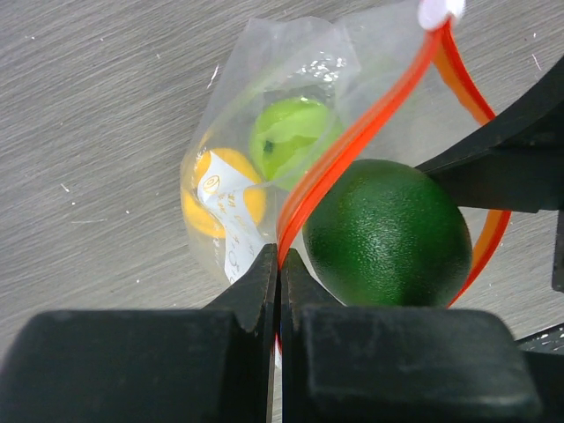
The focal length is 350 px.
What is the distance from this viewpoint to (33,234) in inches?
13.87

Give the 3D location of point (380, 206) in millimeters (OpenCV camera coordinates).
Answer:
(38, -2, 134)

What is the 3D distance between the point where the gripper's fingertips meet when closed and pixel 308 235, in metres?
0.016

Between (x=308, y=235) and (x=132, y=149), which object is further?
(x=132, y=149)

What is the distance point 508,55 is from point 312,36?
0.189m

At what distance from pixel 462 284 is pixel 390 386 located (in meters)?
0.135

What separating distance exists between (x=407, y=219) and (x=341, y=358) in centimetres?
11.0

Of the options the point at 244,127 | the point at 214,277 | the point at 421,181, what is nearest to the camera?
the point at 421,181

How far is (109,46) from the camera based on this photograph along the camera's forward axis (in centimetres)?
32.8

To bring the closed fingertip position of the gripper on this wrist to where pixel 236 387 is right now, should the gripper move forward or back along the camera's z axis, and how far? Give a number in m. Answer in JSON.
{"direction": "back", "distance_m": 0.101}

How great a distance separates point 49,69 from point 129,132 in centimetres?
9.7

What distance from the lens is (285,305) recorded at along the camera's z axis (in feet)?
0.280

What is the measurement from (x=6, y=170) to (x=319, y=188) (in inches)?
14.50

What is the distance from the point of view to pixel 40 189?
346mm

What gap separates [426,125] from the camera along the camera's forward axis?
0.337 meters

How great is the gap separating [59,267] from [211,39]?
27.9 cm

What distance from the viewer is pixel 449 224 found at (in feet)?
0.451

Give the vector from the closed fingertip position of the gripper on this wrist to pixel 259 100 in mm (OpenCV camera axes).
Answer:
(-19, -123, 175)

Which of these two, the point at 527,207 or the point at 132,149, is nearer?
the point at 527,207

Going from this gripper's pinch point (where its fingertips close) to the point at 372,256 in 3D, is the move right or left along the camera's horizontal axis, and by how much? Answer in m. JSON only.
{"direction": "right", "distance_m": 0.037}

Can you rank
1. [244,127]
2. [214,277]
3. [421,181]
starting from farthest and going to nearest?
[214,277]
[244,127]
[421,181]

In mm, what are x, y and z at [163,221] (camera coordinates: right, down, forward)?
(-121, 9, 351)

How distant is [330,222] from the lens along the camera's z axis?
14.0 centimetres

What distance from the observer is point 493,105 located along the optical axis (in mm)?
334

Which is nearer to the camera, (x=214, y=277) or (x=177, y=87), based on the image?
(x=177, y=87)

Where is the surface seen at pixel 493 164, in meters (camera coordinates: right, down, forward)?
(0.085, -0.019, 0.137)

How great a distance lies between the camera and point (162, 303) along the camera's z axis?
0.362m
